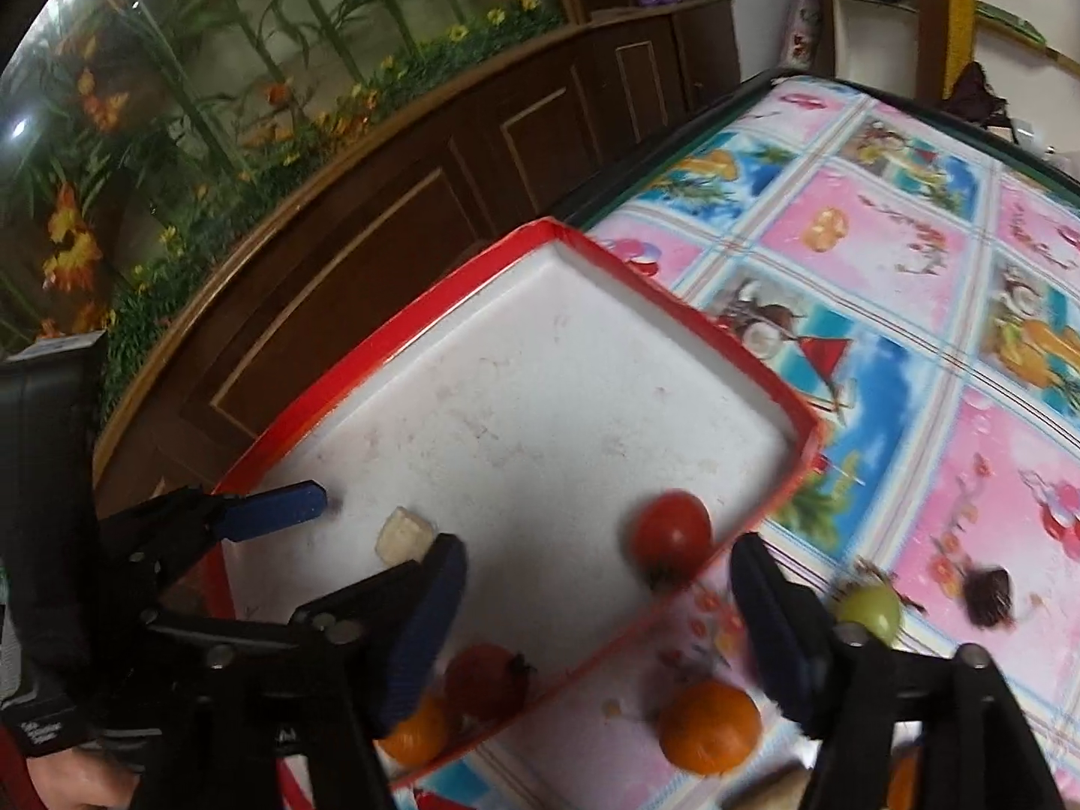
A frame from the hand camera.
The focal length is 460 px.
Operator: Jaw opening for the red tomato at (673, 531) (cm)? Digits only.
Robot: 3.2
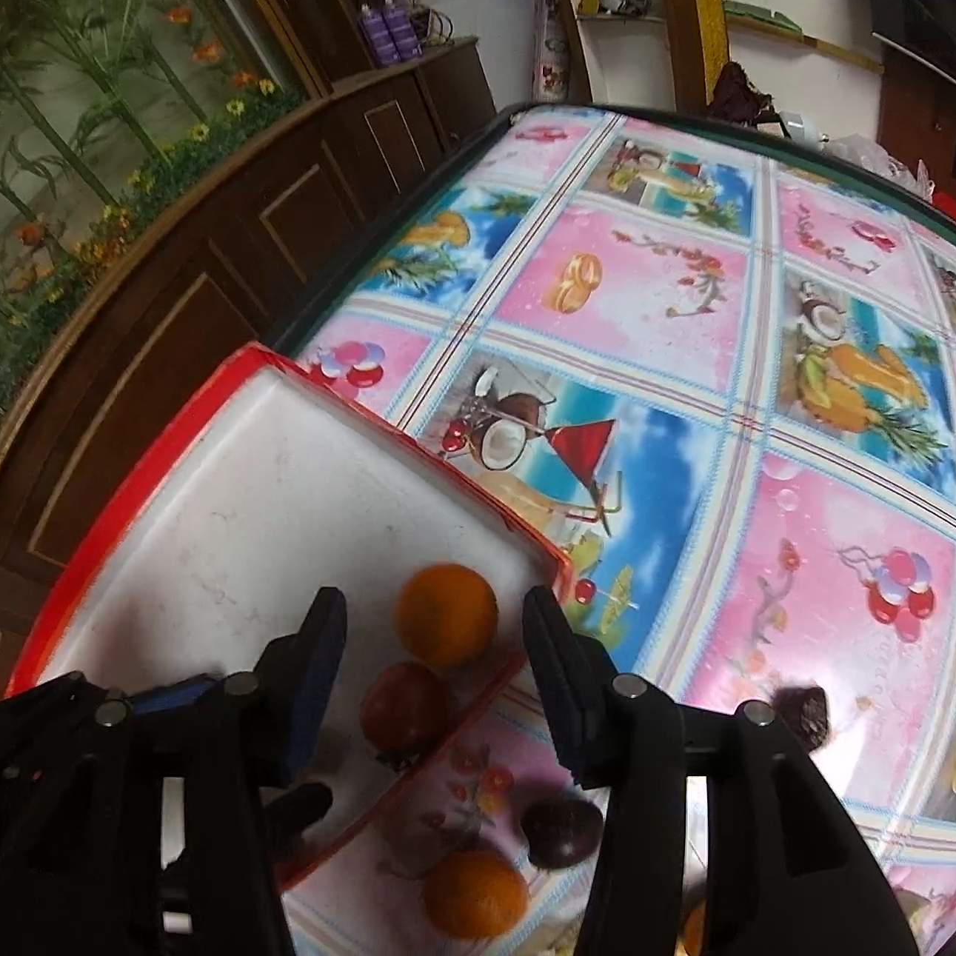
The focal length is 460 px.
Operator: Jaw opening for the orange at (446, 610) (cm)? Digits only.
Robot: 3.4
